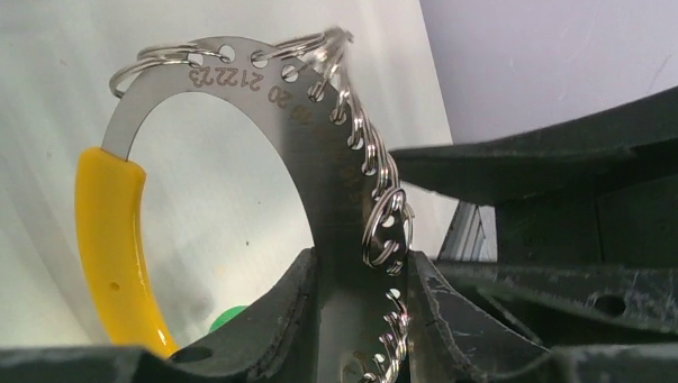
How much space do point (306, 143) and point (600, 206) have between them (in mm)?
129

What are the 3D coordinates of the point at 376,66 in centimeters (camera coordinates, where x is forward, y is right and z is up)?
(45.4, 3.5, 11.6)

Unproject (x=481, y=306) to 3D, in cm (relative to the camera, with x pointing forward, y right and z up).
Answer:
(17.0, 5.1, -4.1)

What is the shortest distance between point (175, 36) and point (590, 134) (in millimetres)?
177

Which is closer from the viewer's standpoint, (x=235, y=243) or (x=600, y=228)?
(x=600, y=228)

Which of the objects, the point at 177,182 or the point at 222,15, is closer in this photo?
the point at 177,182

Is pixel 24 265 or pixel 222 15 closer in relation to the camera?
pixel 24 265

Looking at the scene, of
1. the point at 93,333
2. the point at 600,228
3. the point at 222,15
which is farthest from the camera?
the point at 222,15

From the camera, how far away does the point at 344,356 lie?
0.482ft

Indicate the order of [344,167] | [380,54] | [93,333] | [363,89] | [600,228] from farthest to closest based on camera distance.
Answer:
[380,54]
[363,89]
[600,228]
[93,333]
[344,167]

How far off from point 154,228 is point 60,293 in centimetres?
4.4

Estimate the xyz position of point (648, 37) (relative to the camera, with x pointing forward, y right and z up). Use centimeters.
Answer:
(63.6, 42.3, 21.1)

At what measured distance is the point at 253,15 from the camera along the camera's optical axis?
10.95 inches

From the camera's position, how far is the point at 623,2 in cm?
63.4

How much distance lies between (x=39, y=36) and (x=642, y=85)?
727mm

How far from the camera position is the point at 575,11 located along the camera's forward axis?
2.161ft

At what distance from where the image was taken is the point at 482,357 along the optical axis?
68 mm

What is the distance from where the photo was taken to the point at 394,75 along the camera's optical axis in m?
0.500

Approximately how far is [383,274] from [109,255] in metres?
0.080

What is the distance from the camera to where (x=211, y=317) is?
0.207 meters

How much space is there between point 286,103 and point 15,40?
0.092 metres

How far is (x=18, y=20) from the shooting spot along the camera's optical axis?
155 mm

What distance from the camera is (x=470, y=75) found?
73.7 cm
